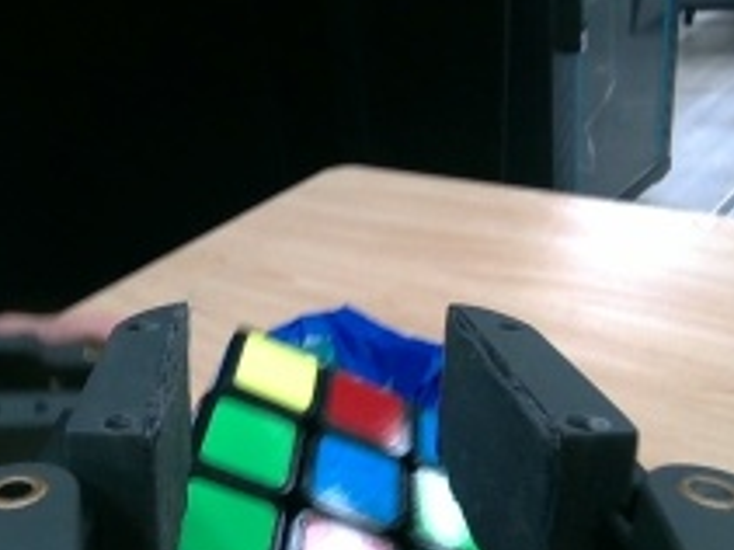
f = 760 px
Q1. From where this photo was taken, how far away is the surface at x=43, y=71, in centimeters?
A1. 108.7 centimeters

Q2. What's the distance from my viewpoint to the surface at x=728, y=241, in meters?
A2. 0.501 meters

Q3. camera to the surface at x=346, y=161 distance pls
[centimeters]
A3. 157.5 centimeters

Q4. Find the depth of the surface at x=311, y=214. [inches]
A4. 24.9 inches

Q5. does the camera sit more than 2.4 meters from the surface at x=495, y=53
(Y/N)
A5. N

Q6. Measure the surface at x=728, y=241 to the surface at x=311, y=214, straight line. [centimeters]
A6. 29.9 centimeters

